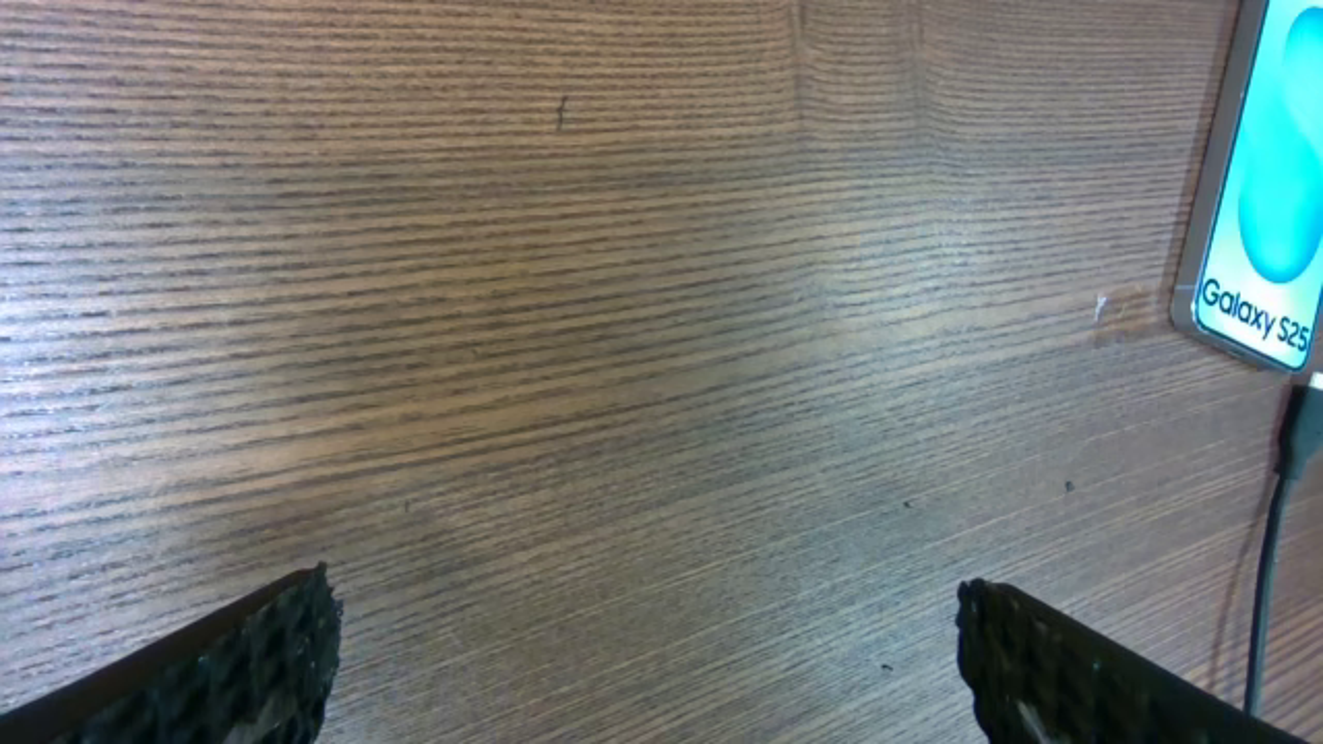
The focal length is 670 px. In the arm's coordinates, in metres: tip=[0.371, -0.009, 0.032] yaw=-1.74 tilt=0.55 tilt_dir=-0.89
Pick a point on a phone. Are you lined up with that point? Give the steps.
Phone: pixel (1247, 298)
Spot straight below the gripper: (570, 525)
Gap right in the picture ≈ 0.230 m
Gap up in the picture ≈ 0.056 m
Picture right, in the arm's axes = (cos(yaw), sin(yaw)) = (cos(-1.74), sin(-1.74)) = (-0.168, -0.986)
Picture up, in the arm's axes = (-sin(yaw), cos(yaw)) = (0.986, -0.168)
Move = gap right × picture right + gap up × picture up = 0.230 × (-0.168, -0.986) + 0.056 × (0.986, -0.168) = (0.017, -0.236) m
Goal = tip + move = (0.371, -0.009) + (0.017, -0.236) = (0.388, -0.245) m
Distance to move = √(0.017² + (-0.236)²) = 0.237 m
Lined up (within 0.02 m)? 0.237 ≥ 0.02, so no
